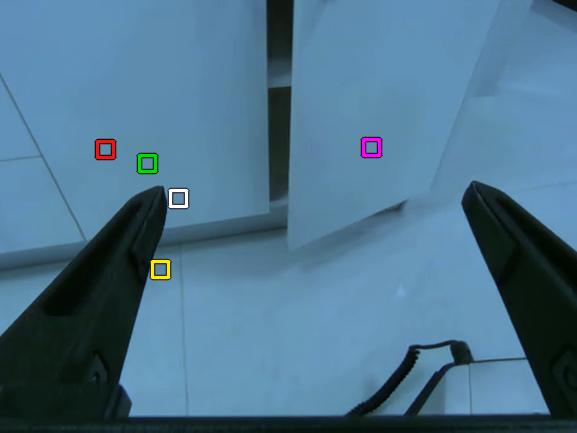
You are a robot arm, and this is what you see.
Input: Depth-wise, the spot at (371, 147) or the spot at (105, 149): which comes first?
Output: It looks like the spot at (105, 149) is nearer.
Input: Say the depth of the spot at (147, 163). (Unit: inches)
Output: The spot at (147, 163) sits about 28 in away.
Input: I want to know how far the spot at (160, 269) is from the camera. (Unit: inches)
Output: Close to 34 in.
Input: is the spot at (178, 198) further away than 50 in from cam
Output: No.
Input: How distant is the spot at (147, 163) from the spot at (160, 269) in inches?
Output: My estimate is 11 in.
